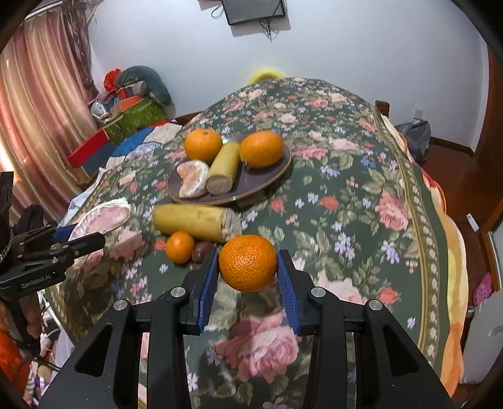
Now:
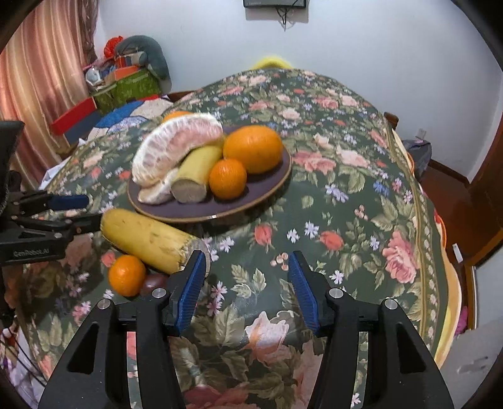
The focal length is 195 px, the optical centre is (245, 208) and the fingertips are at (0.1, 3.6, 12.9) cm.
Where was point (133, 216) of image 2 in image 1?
[179, 205]
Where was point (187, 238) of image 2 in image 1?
[224, 209]
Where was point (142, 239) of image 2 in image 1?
[190, 218]
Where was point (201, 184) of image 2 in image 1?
[228, 177]
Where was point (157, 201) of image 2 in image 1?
[195, 195]
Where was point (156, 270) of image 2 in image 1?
[202, 240]
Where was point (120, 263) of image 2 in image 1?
[175, 237]
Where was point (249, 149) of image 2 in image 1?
[259, 147]
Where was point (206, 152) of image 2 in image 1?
[227, 155]
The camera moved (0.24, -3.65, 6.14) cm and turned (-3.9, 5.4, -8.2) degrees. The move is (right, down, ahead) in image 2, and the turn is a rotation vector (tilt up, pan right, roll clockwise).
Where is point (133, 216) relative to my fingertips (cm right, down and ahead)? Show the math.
In image 1: (179, 205)
Lens distortion: significant, but it mostly cancels in the depth
With the camera's turn undone = (179, 205) rotated by (3.9, -5.4, 8.2) degrees = (160, 180)
Parallax in y = 180 − 216 = -36 px
Pixels from centre = 180 − 208 = -28 px
Depth = (focal length × move down − pixels from centre × move ahead) / parallax = (195 × (-3.65) − (-28) × 6.14) / (-36) = (-711.75 − (-171.92)) / (-36) = -539.83 / (-36) = 15.0 cm
Right of the camera ≈ -9.8 cm
Down from the camera ≈ 0.7 cm
Offset = (right, down, depth) − fingertips = (-9.8, 0.7, 15.0) − (0.1, 3.6, 12.9) = (-9.9, -2.9, 2.1) cm
Between the fingers? no
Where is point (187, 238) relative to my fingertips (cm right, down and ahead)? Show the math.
In image 1: (224, 209)
Lens distortion: small
With the camera's turn undone = (224, 209) rotated by (3.9, -5.4, 8.2) degrees = (206, 191)
Parallax in y = 191 − 238 = -47 px
Pixels from centre = 191 − 208 = -17 px
Depth = (focal length × move down − pixels from centre × move ahead) / parallax = (195 × (-3.65) − (-17) × 6.14) / (-47) = (-711.75 − (-104.38)) / (-47) = -607.37 / (-47) = 12.9 cm
Right of the camera ≈ -4.0 cm
Down from the camera ≈ 2.0 cm
Offset = (right, down, depth) − fingertips = (-4.0, 2.0, 12.9) − (0.1, 3.6, 12.9) = (-4.1, -1.6, 0.0) cm
Between the fingers? maybe
